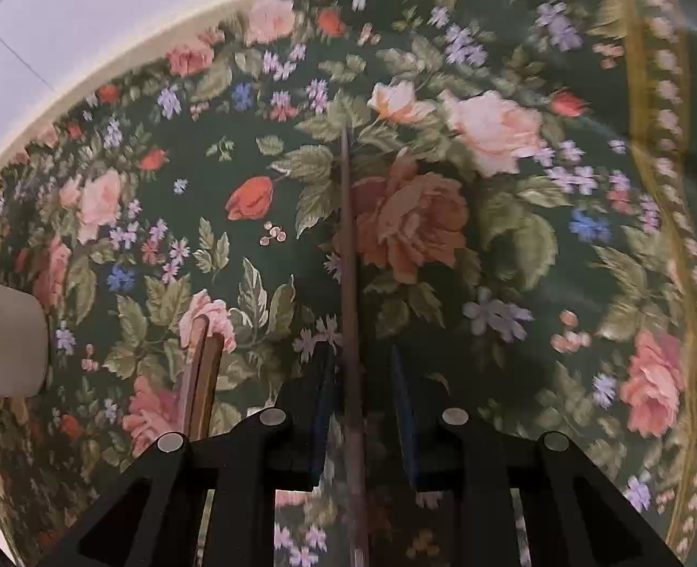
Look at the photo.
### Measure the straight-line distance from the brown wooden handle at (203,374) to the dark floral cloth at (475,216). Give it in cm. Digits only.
15

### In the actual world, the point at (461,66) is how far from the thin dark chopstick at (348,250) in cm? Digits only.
13

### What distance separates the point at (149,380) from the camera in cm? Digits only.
15

